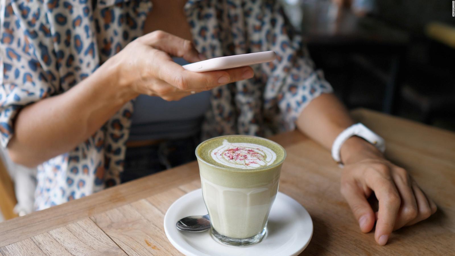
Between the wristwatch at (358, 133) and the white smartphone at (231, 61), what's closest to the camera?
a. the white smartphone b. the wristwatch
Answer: a. the white smartphone
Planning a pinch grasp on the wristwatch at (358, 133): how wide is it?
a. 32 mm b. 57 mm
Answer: b. 57 mm
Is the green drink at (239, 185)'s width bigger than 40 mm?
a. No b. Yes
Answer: b. Yes
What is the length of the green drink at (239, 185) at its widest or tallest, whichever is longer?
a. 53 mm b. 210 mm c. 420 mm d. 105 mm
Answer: d. 105 mm
